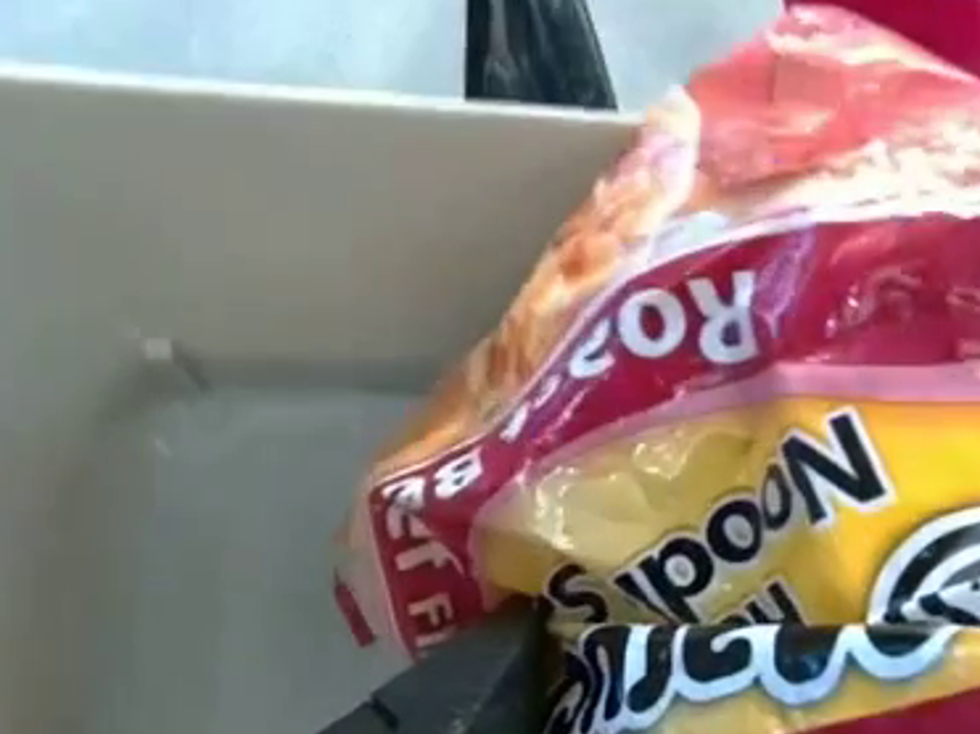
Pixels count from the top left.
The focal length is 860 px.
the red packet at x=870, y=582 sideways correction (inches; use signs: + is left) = -0.4
